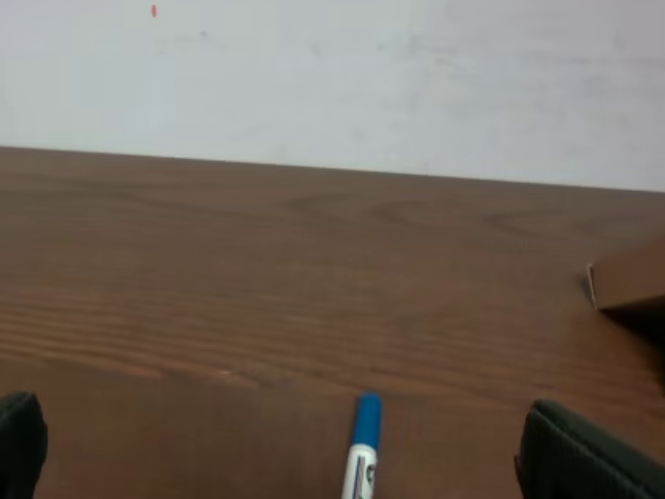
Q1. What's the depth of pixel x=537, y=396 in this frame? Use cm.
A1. ~34.3 centimeters.

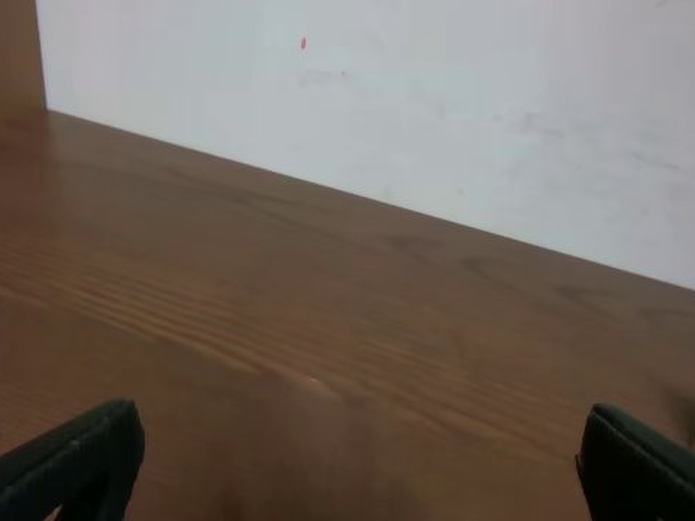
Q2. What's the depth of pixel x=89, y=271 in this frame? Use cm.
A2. ~37.8 centimeters.

